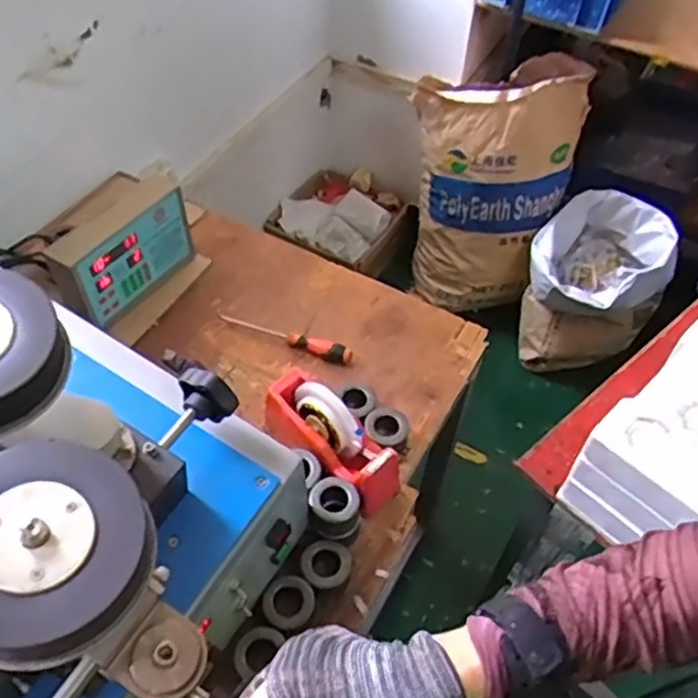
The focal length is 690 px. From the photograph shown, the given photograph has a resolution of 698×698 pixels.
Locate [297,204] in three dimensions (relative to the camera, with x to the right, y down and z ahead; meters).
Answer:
(-0.144, -0.402, 1.923)

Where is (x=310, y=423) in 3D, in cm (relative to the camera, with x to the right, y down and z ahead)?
(-5.0, 9.7, 89.4)

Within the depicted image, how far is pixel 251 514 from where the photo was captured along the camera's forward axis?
0.705m

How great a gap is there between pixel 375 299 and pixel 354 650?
763 millimetres

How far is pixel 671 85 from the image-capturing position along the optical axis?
2176mm

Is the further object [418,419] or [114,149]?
[114,149]

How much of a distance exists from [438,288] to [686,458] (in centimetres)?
118.6

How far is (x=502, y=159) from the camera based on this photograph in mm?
1603

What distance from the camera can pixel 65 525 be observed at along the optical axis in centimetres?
44.2

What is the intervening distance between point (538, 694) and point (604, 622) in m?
0.057

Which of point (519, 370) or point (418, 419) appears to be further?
point (519, 370)

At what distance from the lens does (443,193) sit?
5.558 feet

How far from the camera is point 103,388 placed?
0.769 meters

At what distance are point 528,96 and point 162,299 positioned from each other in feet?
2.954

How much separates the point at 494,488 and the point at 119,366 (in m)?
1.080

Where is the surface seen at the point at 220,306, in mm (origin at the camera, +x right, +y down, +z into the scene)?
(-207, -69, 1111)

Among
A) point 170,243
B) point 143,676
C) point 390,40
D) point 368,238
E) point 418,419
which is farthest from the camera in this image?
point 368,238

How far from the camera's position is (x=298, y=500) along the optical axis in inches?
32.08

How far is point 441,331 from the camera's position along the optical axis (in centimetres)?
110.1

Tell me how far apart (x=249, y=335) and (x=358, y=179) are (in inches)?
43.10

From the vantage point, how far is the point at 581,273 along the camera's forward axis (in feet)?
5.813

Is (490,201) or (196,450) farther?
(490,201)

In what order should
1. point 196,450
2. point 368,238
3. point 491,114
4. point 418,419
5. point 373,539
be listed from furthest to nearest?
point 368,238
point 491,114
point 418,419
point 373,539
point 196,450
